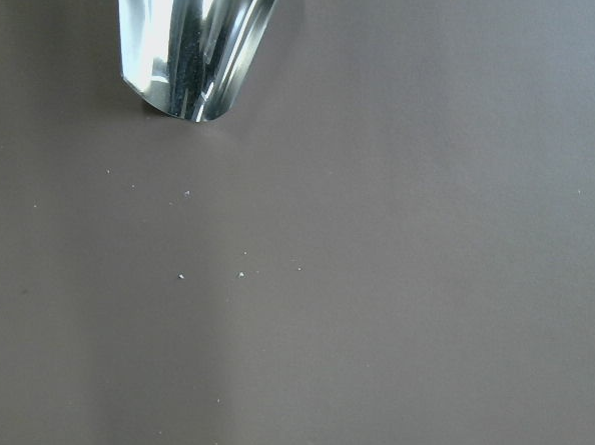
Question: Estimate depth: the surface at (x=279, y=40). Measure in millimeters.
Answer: 294 millimeters

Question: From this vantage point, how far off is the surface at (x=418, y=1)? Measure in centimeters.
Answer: 29.1 centimeters

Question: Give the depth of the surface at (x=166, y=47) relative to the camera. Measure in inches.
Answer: 10.8 inches

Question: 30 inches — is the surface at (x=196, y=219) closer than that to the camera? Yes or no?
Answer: Yes

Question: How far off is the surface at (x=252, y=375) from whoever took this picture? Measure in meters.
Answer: 0.313 meters

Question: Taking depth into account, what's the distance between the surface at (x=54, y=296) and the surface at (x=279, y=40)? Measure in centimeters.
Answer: 22.6 centimeters

